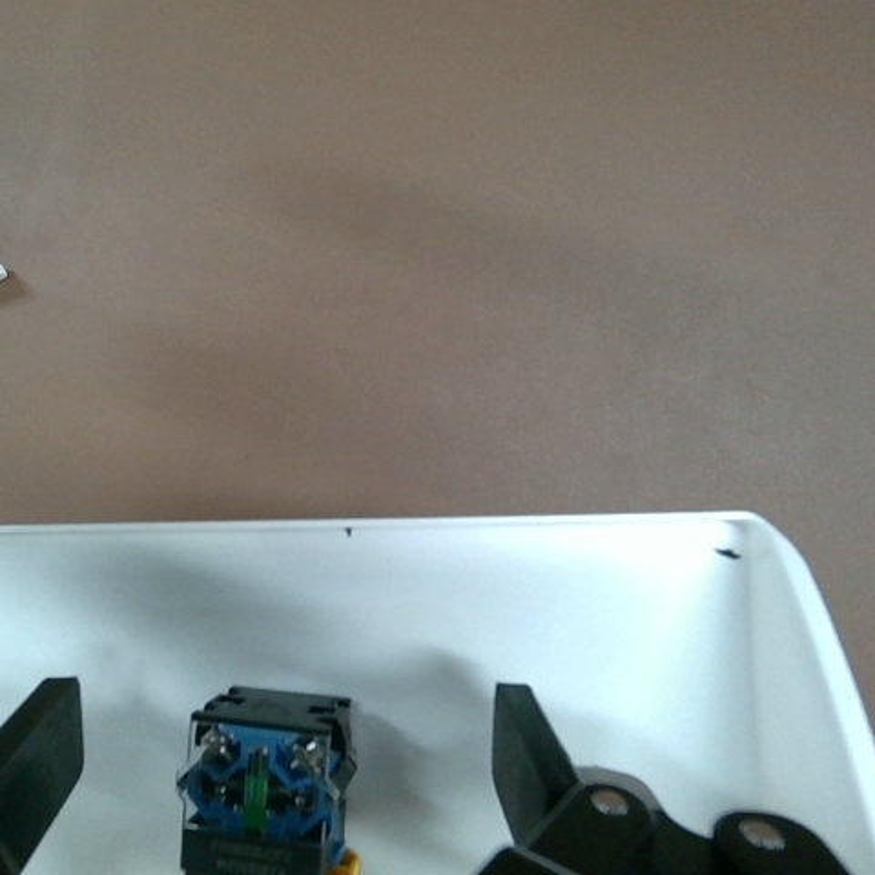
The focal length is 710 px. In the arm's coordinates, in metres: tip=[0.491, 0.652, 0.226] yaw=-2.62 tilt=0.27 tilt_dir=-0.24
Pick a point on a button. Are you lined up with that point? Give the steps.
Button: at (268, 786)
Where the gripper would land: (318, 668)
Gap right in the picture ≈ -0.005 m
Gap up in the picture ≈ -0.019 m
Picture right, in the arm's axes = (cos(yaw), sin(yaw)) = (cos(-2.62), sin(-2.62)) = (-0.867, -0.498)
Picture up, in the arm's axes = (-sin(yaw), cos(yaw)) = (0.498, -0.867)
Move = gap right × picture right + gap up × picture up = -0.005 × (-0.867, -0.498) + (-0.019) × (0.498, -0.867) = (-0.005, 0.019) m
Goal = tip + move = (0.491, 0.652) + (-0.005, 0.019) = (0.486, 0.671) m
Length of the move = √((-0.005)² + 0.019²) = 0.01965 m
Lined up (within 0.02 m)? 0.01965 < 0.02, so yes
